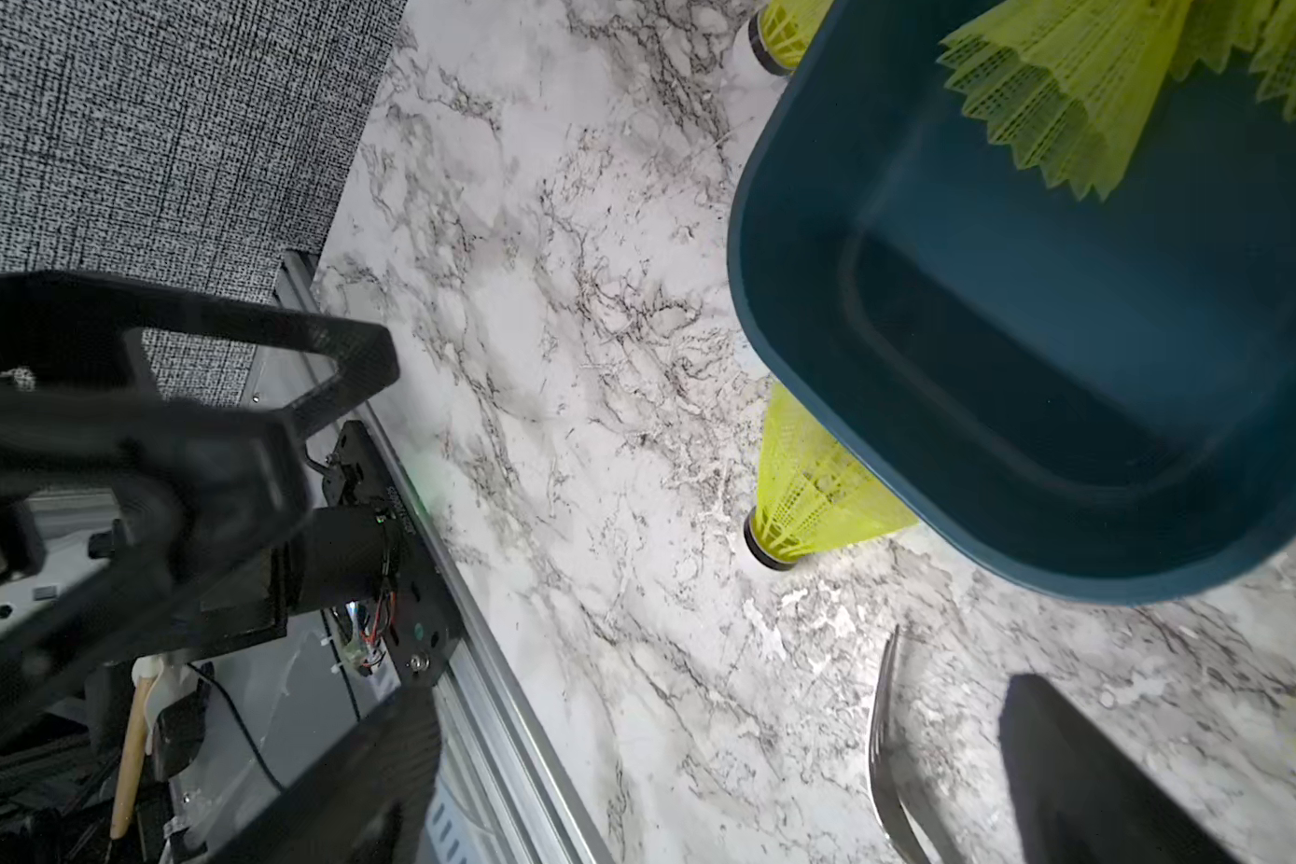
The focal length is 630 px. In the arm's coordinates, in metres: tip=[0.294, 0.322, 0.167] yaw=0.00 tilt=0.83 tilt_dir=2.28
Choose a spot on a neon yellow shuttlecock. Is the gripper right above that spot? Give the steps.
Neon yellow shuttlecock: at (828, 507)
Spot straight below the gripper: (975, 574)
Error right in the image ≈ -0.040 m
Error up in the image ≈ 0.022 m
Image right, in the arm's axes = (cos(yaw), sin(yaw)) = (cos(0.00), sin(0.00)) = (1.000, 0.000)
Image up, in the arm's axes = (-sin(yaw), cos(yaw)) = (0.000, 1.000)
Move = error right × image right + error up × image up = -0.040 × (1.000, 0.000) + 0.022 × (0.000, 1.000) = (-0.040, 0.022) m
Target = tip + move = (0.294, 0.322) + (-0.040, 0.022) = (0.254, 0.344) m
Length of the move = √((-0.040)² + 0.022²) = 0.046 m
Lined up (within 0.02 m)? 0.046 ≥ 0.02, so no
